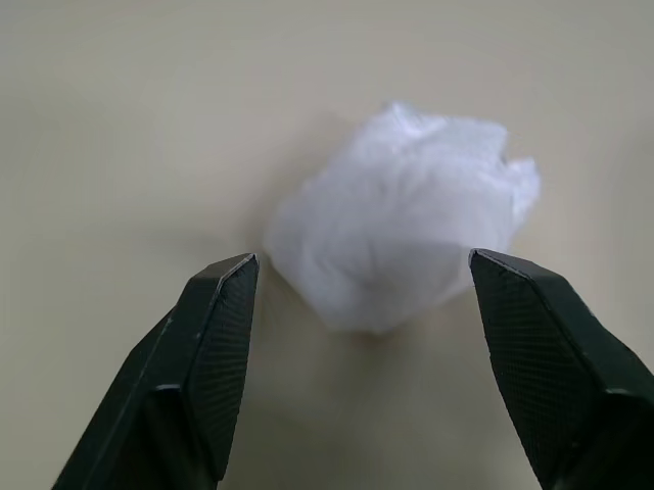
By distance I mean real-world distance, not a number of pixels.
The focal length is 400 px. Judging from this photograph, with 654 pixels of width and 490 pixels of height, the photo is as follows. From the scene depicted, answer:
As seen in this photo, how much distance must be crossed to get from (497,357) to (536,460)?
1.9 centimetres

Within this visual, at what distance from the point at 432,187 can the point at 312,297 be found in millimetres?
42

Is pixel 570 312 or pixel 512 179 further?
pixel 512 179

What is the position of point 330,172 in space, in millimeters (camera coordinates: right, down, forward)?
(2, -20, 111)

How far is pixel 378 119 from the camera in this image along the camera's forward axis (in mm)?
118

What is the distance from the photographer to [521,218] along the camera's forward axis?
124 mm

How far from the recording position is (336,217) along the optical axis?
103 mm

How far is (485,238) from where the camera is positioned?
4.26 inches

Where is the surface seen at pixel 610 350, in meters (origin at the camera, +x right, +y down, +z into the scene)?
(0.043, 0.016, 0.060)

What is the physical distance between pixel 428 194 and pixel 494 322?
3.6 centimetres

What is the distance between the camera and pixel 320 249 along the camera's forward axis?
10.3cm

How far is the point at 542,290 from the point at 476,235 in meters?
0.038

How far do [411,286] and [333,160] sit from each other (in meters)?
0.042

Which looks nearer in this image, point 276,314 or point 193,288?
point 193,288

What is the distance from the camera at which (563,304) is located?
6.7 centimetres

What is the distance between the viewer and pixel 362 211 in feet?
0.337

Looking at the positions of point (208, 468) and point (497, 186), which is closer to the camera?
point (208, 468)

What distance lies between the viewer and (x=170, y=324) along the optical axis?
6.5 cm

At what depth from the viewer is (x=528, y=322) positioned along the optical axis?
2.82 inches

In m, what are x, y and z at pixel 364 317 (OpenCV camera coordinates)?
(0.011, 0.019, 0.104)
